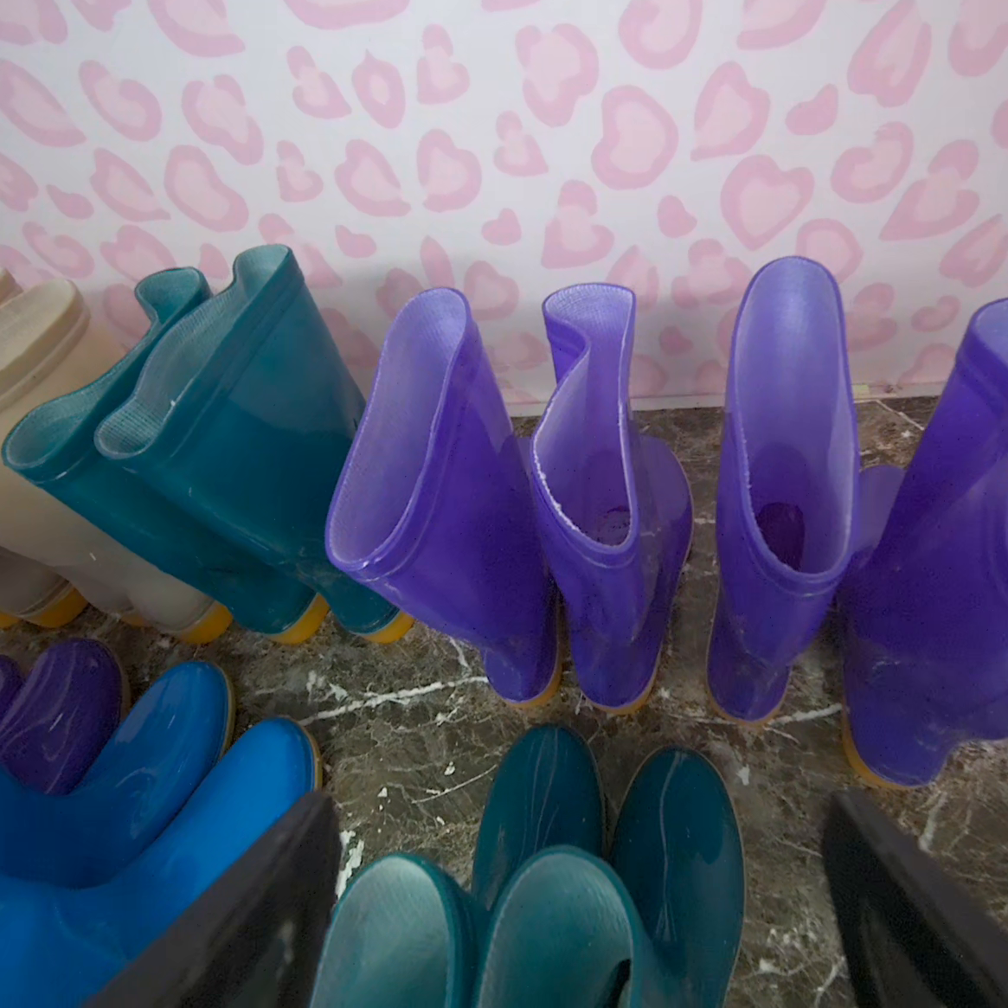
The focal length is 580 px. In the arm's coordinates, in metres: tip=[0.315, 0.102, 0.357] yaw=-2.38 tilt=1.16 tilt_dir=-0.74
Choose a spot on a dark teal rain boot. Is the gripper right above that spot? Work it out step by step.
Dark teal rain boot: pixel (549, 786)
Where the gripper would land: (664, 956)
Error right in the picture ≈ -0.066 m
Error up in the picture ≈ 0.084 m
Picture right, in the arm's axes = (cos(yaw), sin(yaw)) = (cos(-2.38), sin(-2.38)) = (-0.724, -0.690)
Picture up, in the arm's axes = (-sin(yaw), cos(yaw)) = (0.690, -0.724)
Move = error right * picture right + error up * picture up = -0.066 * (-0.724, -0.690) + 0.084 * (0.690, -0.724) = (0.106, -0.015) m
New position = tip + move = (0.315, 0.102) + (0.106, -0.015) = (0.421, 0.087) m
Length of the move = sqrt(0.106^2 + (-0.015)^2) = 0.107 m
Lined up (within 0.02 m)? 0.107 >= 0.02, so no
